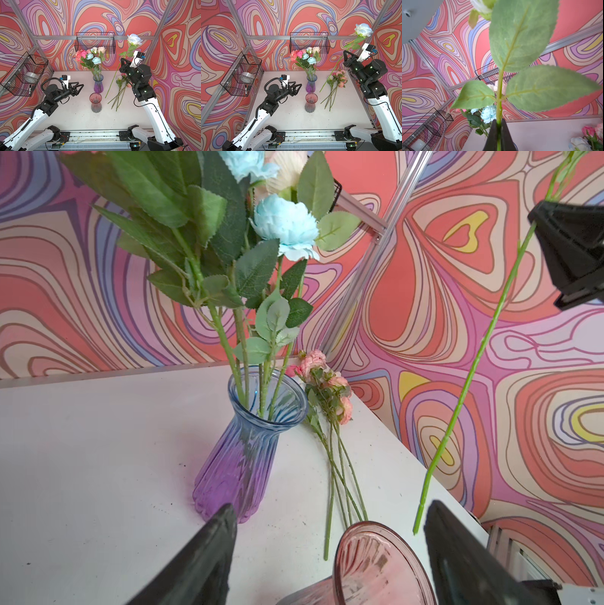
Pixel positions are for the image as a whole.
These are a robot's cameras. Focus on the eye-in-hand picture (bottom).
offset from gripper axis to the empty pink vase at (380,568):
right by 51 mm; down by 178 mm
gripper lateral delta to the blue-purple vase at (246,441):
left by 100 mm
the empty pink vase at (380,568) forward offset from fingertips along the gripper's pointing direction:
79 mm
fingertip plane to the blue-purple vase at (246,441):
187 mm
